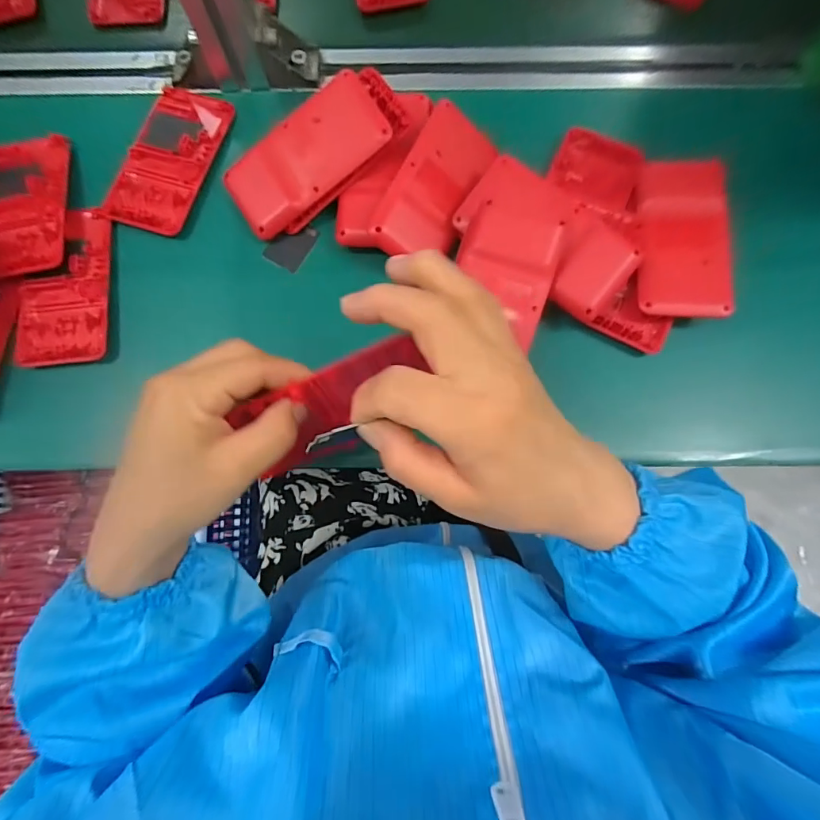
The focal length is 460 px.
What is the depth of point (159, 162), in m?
0.34
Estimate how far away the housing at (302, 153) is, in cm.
32.7
